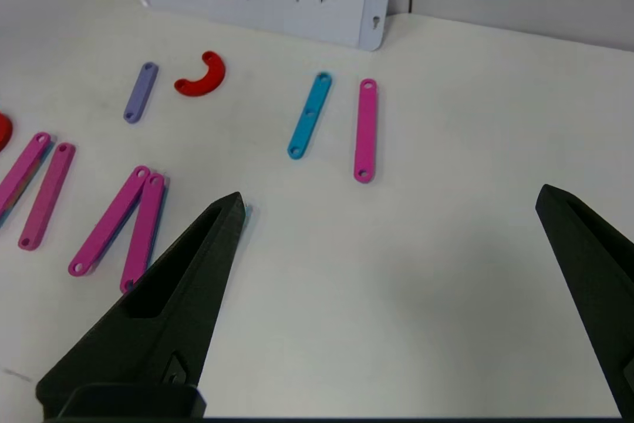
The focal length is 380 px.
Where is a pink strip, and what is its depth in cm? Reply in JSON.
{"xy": [44, 204], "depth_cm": 41.3}
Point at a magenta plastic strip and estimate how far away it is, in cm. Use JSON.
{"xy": [101, 235], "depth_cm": 39.1}
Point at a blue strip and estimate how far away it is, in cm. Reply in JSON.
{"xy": [323, 81], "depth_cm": 45.3}
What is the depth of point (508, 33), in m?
0.474
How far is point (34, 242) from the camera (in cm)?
39.7
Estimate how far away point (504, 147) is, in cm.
41.5
